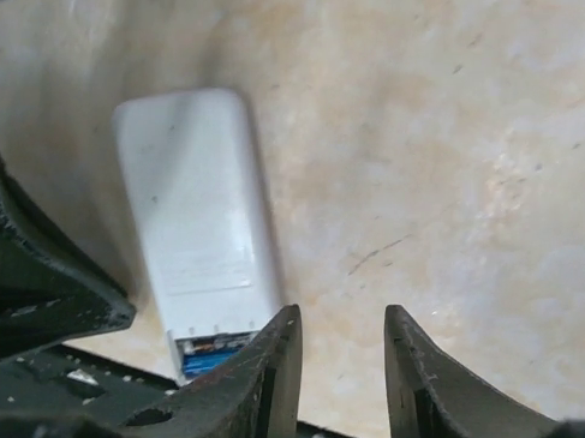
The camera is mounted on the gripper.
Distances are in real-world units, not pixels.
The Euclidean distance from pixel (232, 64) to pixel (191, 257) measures 8.3 centimetres.
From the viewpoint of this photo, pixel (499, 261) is 22.6 centimetres away.
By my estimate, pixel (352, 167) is 22.7 centimetres from the camera.
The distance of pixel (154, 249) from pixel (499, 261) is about 15.2 centimetres.
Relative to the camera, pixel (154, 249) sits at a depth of 23.0 centimetres.
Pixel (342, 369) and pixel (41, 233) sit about 14.3 centimetres from each other.
